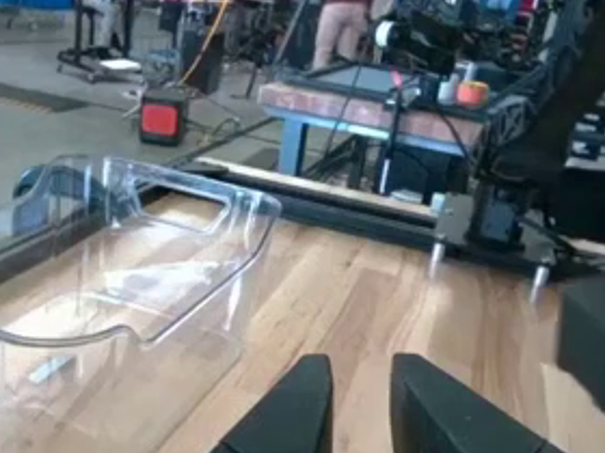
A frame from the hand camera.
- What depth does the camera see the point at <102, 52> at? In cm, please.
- 444.7 cm.
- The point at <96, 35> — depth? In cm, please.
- 452.1 cm.
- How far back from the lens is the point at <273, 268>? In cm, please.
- 64.8 cm.
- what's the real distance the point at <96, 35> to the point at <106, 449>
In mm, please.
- 4529 mm.
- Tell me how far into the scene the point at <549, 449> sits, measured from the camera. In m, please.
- 0.072 m.
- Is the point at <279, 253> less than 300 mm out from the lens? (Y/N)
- N.
